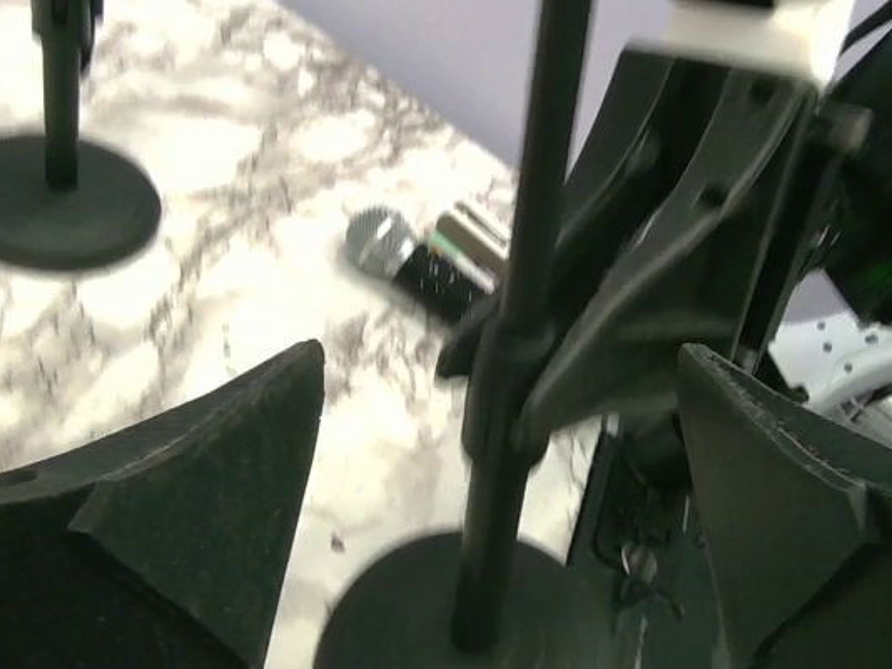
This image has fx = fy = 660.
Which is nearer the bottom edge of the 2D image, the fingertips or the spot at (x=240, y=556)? The spot at (x=240, y=556)
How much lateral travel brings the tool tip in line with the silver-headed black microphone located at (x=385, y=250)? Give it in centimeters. Left 10.2 centimeters
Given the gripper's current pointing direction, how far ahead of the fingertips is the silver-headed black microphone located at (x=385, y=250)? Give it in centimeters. 25.0 centimeters
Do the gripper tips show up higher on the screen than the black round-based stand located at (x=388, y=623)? Yes
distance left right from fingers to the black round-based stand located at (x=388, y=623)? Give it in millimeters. Left 43 millimeters
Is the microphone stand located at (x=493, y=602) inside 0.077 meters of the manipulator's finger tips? No
